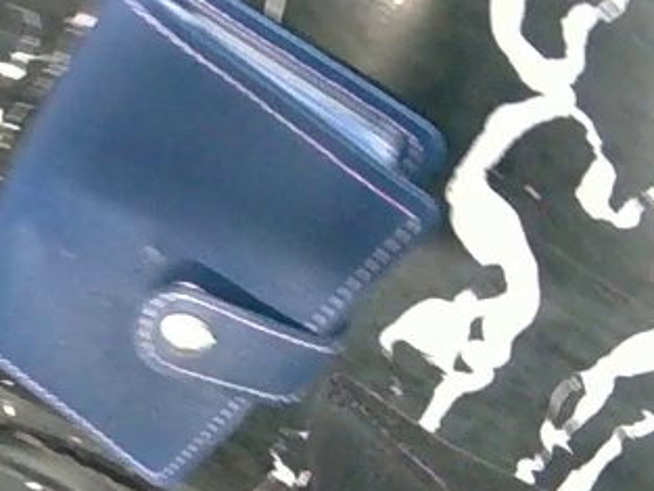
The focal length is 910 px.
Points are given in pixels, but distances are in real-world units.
range the spot at pixel (178, 356) to the spot at pixel (15, 214): 5.0 cm
the spot at pixel (243, 395) distance from viewpoint: 20.6 cm
sensor-to-spot at pixel (178, 356) distance: 20.1 cm
farther from lens, the spot at pixel (638, 82) or the spot at pixel (15, 214): The spot at pixel (15, 214)
the spot at pixel (289, 295) depth: 19.2 cm
